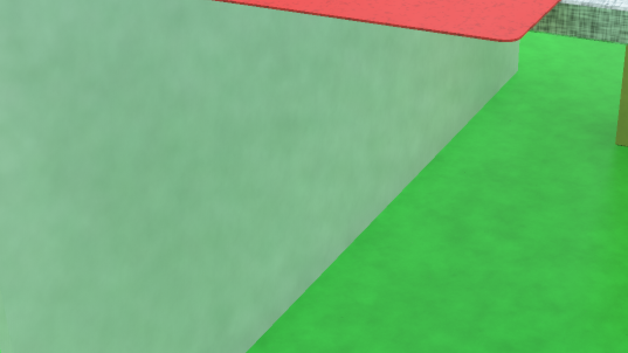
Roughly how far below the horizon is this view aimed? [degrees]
27°.
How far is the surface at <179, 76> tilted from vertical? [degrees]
0°.
